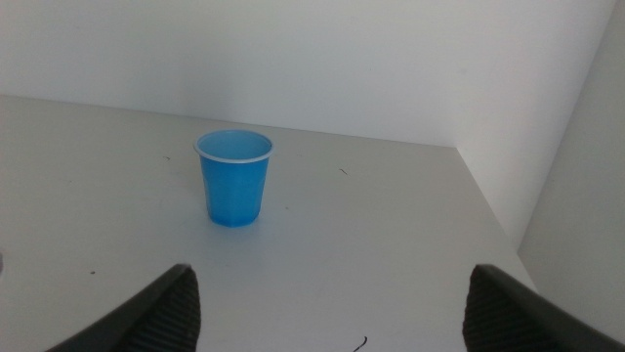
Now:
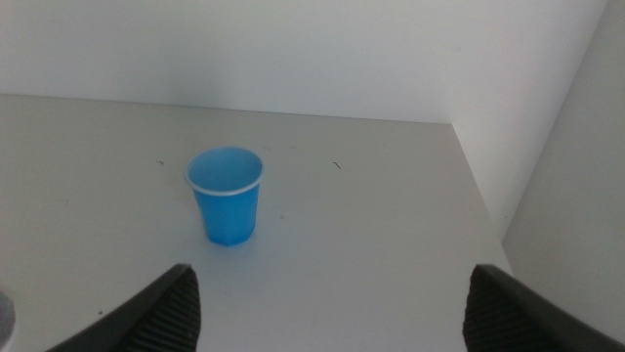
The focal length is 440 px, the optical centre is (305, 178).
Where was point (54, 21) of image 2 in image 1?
[79, 24]
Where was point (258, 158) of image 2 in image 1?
[268, 140]
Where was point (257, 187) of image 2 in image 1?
[266, 161]
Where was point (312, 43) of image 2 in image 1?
[323, 58]
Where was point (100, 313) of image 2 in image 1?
[92, 273]
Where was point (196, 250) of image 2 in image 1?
[198, 229]
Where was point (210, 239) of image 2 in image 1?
[213, 219]
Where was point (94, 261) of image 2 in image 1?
[91, 230]
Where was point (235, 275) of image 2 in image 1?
[237, 251]
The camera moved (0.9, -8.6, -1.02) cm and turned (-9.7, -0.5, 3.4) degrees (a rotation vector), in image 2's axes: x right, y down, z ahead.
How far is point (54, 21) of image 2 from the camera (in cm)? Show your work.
Same point in image 1: (79, 24)
Lens distortion: small
Corrected for the turn = (79, 24) rotated by (9.7, 0.5, -3.4) degrees = (55, -50)
Parallax in y = -50 − 21 = -71 px
Pixels from centre = -50 − 178 = -228 px
Depth = (focal length × move down − pixels from centre × move ahead) ÷ parallax = (440 × (-8.6) − (-228) × (-1.02)) ÷ (-71) = (-3784 − 232.56) ÷ (-71) = -4016.56 ÷ (-71) = 56.6 cm
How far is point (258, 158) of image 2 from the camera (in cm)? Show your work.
Same point in image 1: (268, 140)
Lens distortion: small
Corrected for the turn = (268, 140) rotated by (9.7, 0.5, -3.4) degrees = (266, 65)
Parallax in y = 65 − 158 = -93 px
Pixels from centre = 65 − 178 = -113 px
Depth = (focal length × move down − pixels from centre × move ahead) ÷ parallax = (440 × (-8.6) − (-113) × (-1.02)) ÷ (-93) = (-3784 − 115.26) ÷ (-93) = -3899.26 ÷ (-93) = 41.9 cm
